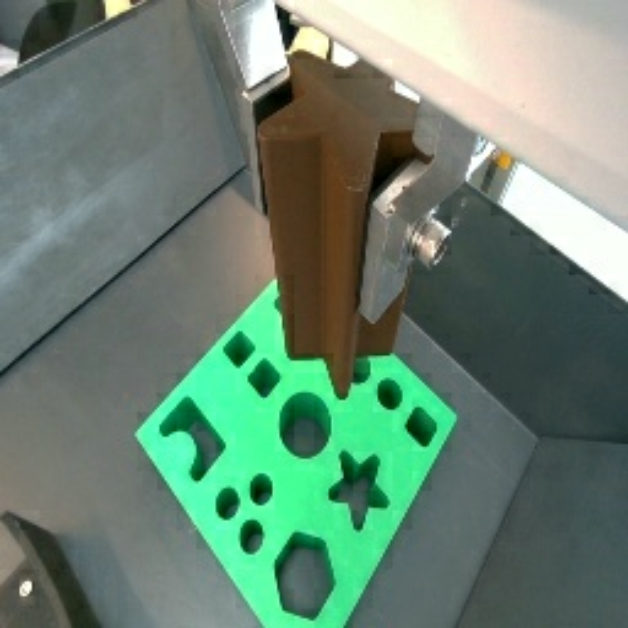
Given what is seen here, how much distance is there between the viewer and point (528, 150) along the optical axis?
0.06 meters

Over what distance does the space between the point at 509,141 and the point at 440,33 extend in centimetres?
1.9

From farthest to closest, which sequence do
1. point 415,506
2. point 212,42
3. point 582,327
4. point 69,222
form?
point 212,42
point 69,222
point 415,506
point 582,327

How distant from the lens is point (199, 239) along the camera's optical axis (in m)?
0.55

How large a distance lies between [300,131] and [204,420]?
12.76 inches

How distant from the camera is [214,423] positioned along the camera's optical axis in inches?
14.96

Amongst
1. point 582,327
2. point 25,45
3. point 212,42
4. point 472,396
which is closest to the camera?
point 582,327

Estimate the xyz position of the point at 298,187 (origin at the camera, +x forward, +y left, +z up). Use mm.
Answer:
(124, 3, 31)

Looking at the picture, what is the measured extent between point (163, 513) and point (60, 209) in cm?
31.3

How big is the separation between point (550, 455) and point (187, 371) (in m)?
0.41

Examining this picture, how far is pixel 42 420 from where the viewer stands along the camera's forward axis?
1.406 feet

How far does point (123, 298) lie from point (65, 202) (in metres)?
0.11

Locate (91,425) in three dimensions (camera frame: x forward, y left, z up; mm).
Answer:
(428, 242, -95)

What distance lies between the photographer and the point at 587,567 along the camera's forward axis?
0.32m

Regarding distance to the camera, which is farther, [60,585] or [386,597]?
[386,597]

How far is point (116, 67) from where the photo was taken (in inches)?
20.19

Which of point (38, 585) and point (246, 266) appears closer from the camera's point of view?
point (38, 585)

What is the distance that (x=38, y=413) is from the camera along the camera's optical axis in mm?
432

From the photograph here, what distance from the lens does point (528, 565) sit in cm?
34.8

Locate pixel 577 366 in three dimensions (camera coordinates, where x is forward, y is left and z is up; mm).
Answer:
(365, -261, -38)

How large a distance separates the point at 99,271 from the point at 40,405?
141 millimetres

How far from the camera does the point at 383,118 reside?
11.5cm

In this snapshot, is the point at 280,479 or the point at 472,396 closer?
the point at 280,479
